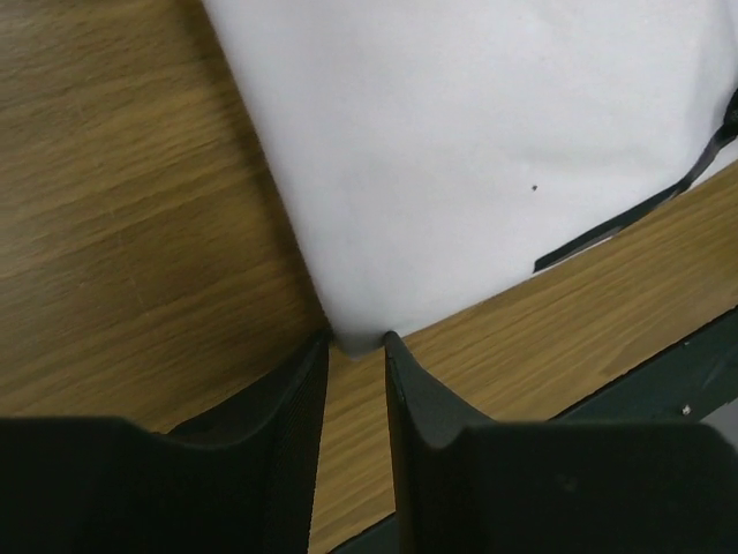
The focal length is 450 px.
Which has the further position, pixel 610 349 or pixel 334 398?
pixel 610 349

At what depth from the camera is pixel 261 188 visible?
118 mm

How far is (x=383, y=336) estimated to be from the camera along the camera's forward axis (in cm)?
15.8

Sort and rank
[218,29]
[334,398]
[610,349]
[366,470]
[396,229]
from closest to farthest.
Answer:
[218,29]
[396,229]
[334,398]
[366,470]
[610,349]

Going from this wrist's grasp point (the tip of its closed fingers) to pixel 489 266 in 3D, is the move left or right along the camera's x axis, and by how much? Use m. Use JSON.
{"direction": "right", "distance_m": 0.049}

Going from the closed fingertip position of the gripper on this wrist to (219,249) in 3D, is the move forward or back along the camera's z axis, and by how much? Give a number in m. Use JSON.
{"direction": "back", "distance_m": 0.028}

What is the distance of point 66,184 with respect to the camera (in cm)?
9.8

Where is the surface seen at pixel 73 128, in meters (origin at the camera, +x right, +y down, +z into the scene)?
(-0.063, -0.032, 0.093)

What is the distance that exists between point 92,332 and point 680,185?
22.4 centimetres

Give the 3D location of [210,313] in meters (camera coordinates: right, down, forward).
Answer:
(-0.046, 0.009, 0.129)

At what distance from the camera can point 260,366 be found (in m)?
0.147

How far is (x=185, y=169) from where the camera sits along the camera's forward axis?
0.351ft

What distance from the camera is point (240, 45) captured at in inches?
3.78

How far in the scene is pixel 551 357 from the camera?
0.735 feet

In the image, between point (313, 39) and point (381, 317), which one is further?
point (381, 317)

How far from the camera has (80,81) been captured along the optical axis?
3.54 inches

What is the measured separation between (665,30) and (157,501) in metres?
0.185

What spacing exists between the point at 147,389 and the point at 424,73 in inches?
4.67

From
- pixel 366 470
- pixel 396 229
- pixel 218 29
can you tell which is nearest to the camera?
pixel 218 29

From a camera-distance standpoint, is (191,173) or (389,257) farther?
(389,257)

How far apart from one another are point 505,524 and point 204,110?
10.3 cm

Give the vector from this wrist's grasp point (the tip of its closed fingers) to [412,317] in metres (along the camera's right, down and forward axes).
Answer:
(0.020, -0.006, 0.009)

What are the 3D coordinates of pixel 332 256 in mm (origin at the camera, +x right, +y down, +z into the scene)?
(-11, -7, 132)

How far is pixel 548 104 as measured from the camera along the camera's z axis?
13.8cm

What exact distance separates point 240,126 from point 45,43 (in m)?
0.039

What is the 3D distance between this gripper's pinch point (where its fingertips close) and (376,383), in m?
0.035

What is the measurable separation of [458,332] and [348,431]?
0.196 ft
